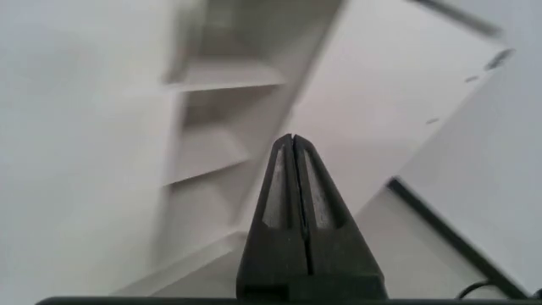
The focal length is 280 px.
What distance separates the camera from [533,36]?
2.490 ft
